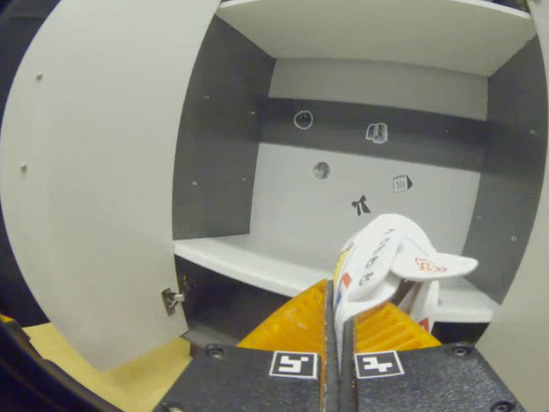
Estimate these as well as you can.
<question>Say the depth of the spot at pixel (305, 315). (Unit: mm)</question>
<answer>about 113 mm</answer>
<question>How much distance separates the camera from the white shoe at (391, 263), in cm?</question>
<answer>about 12.6 cm</answer>
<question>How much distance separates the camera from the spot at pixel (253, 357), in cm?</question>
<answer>about 7.3 cm</answer>
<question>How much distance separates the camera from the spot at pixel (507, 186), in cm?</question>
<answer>about 26.1 cm</answer>
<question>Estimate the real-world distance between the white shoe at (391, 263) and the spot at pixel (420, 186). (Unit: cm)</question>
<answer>about 39.6 cm</answer>
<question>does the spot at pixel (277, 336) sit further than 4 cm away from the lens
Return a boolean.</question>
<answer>true</answer>
